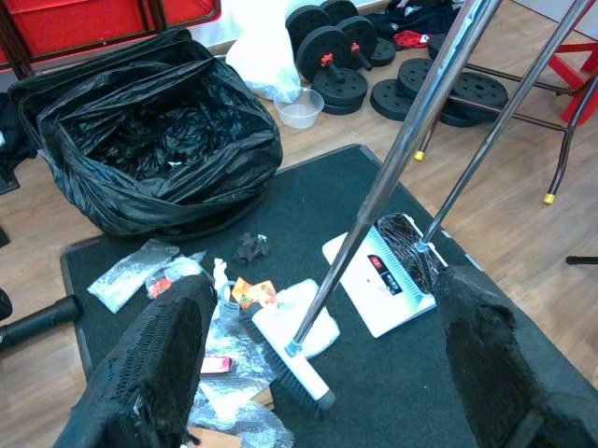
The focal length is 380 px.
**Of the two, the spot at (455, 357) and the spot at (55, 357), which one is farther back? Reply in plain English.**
Comparing the spot at (55, 357) and the spot at (455, 357), the more distant object is the spot at (55, 357).

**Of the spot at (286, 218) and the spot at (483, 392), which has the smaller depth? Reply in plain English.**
Depth-wise, of the spot at (286, 218) and the spot at (483, 392), the nearer is the spot at (483, 392).

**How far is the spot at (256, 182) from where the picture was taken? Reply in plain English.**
From the viewpoint of this photo, the spot at (256, 182) is 95.5 centimetres away.

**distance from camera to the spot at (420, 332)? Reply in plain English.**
The spot at (420, 332) is at a depth of 86.1 centimetres.

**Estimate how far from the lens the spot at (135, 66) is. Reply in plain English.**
The depth at the spot at (135, 66) is 90.1 centimetres.

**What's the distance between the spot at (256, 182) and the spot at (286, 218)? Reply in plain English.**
Measured point to point, the spot at (256, 182) and the spot at (286, 218) are 13.5 centimetres apart.

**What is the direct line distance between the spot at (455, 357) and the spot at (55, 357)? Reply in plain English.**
In the real scene, the spot at (455, 357) and the spot at (55, 357) are separated by 93.5 centimetres, point to point.

